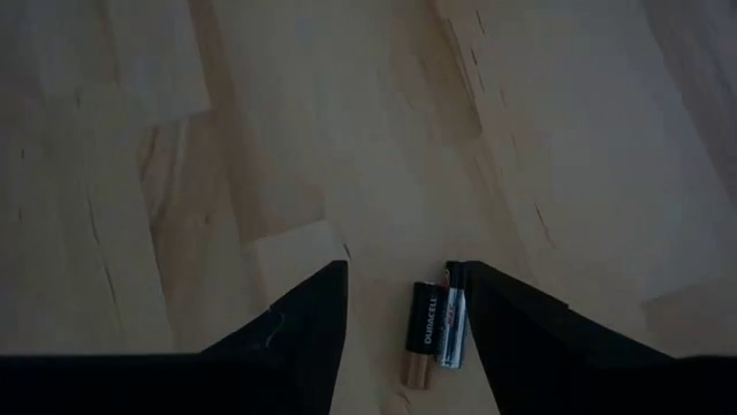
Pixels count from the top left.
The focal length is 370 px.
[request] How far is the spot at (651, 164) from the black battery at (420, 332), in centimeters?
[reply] approx. 14.9 cm
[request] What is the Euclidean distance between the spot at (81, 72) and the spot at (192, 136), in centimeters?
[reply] approx. 7.9 cm
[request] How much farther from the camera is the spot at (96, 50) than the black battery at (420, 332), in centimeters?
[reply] approx. 4.1 cm
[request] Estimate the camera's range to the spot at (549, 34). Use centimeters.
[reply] approx. 20.6 cm
